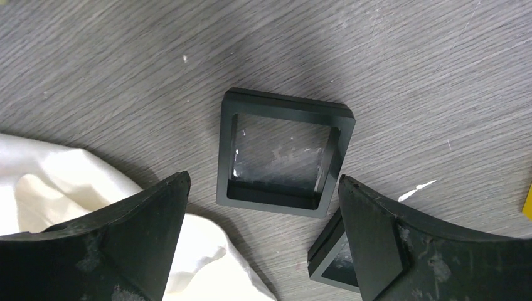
how far to the garment @ [59, 183] from the fingertips
Answer in centimetres.
roughly 13.5cm
